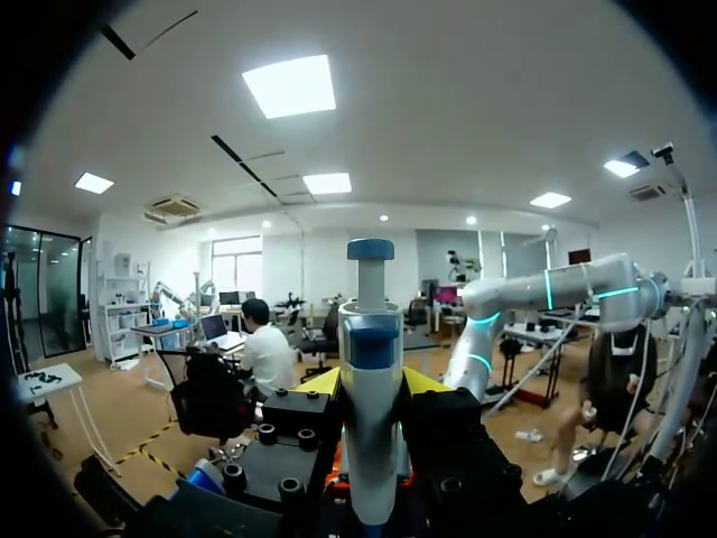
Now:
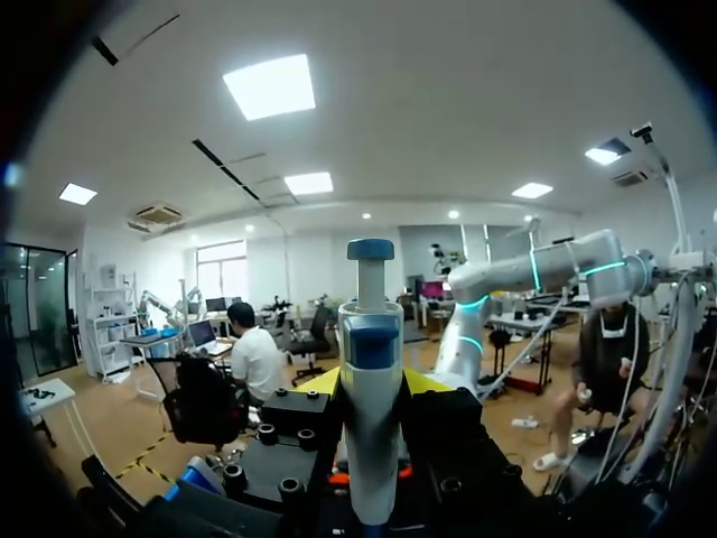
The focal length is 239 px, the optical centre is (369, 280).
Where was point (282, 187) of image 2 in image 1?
[301, 186]
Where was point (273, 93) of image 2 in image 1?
[294, 93]
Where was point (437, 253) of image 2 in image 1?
[453, 260]
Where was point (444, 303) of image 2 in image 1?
[457, 309]
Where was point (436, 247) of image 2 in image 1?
[452, 253]
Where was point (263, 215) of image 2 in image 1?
[281, 212]
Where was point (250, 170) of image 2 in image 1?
[268, 168]
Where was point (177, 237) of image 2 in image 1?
[193, 229]
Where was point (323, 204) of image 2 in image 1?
[341, 204]
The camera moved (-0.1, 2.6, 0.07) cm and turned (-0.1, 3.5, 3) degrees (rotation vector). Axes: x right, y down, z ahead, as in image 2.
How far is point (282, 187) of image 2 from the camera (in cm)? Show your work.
Match in image 1: (301, 186)
Lens distortion: too large to triangulate
Estimated depth: about 301.6 cm
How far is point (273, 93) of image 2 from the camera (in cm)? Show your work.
Match in image 1: (294, 93)
Lens distortion: too large to triangulate
Estimated depth: about 118.2 cm
